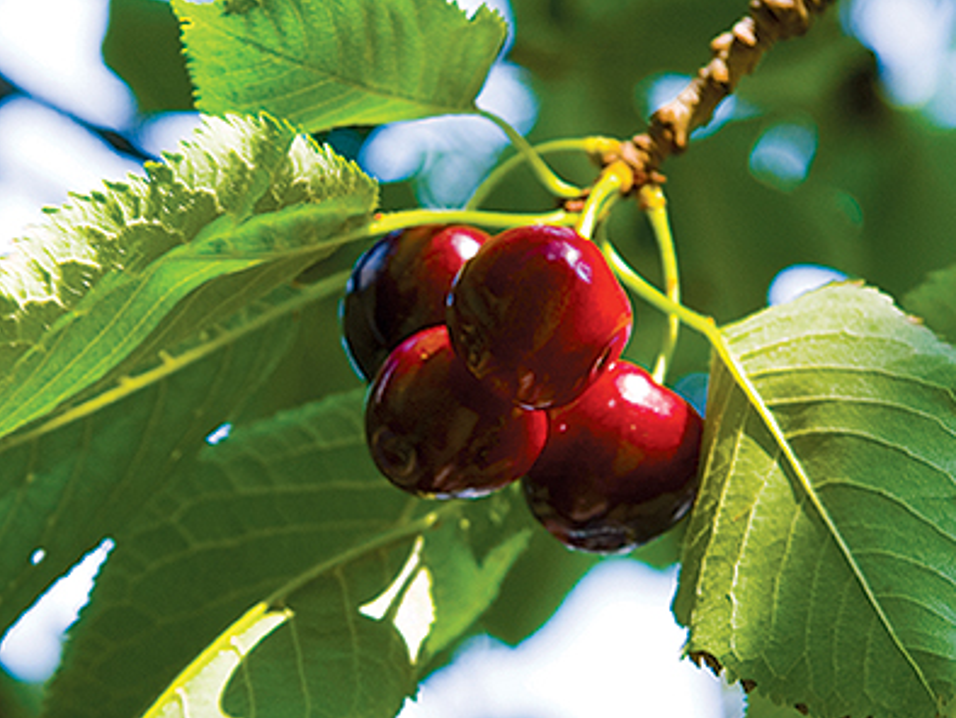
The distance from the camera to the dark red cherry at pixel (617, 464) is 267 millimeters.
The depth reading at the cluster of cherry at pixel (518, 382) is 256 millimeters.
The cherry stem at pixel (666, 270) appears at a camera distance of 278 millimeters.
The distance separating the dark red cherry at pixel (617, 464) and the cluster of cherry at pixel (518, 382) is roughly 20 millimeters.
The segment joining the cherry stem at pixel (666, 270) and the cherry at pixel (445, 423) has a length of 41 millimeters.
